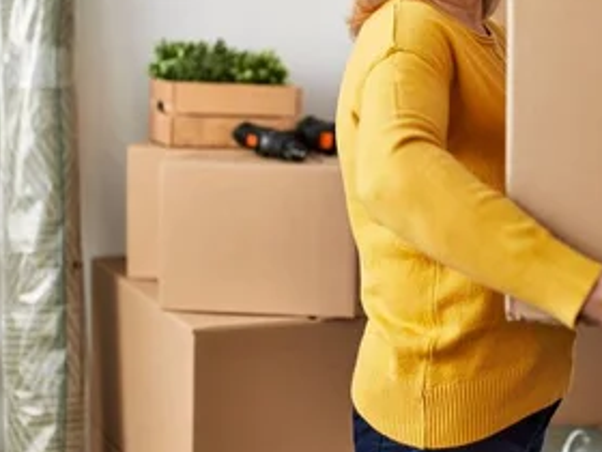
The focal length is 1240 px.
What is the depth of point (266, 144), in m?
2.39
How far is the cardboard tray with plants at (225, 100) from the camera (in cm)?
258.4
